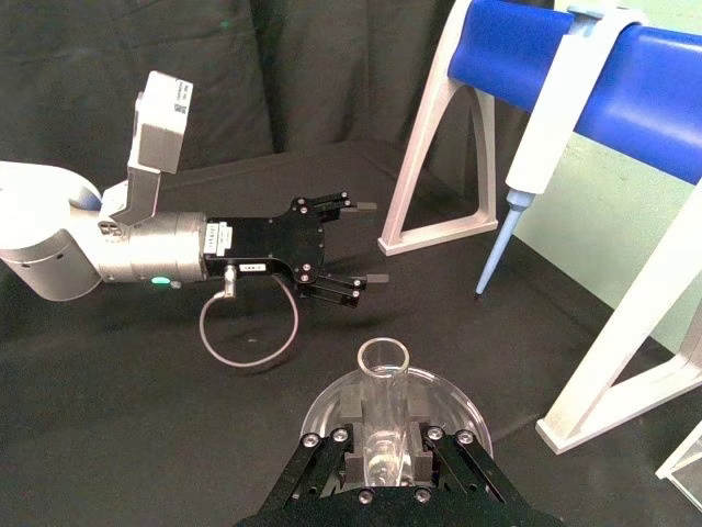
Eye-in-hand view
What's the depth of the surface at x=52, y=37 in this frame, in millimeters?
About 560mm.
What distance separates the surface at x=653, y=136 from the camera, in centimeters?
I'd say 25.7cm.
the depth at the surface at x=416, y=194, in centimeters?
It's roughly 64.8cm from the lens.
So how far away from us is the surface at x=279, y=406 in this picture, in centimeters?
Depth: 36.2cm.
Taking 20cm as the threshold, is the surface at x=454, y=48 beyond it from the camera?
yes
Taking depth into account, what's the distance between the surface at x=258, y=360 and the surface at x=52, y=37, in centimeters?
It comes to 51.7cm.
